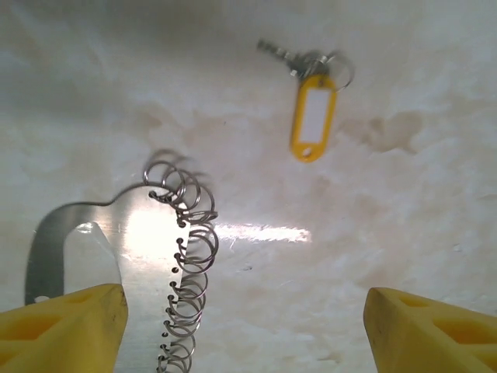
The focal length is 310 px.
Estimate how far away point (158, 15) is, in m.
0.136
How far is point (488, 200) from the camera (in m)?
0.238
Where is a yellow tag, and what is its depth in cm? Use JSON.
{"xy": [316, 99], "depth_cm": 16.7}
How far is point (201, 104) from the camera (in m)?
0.155
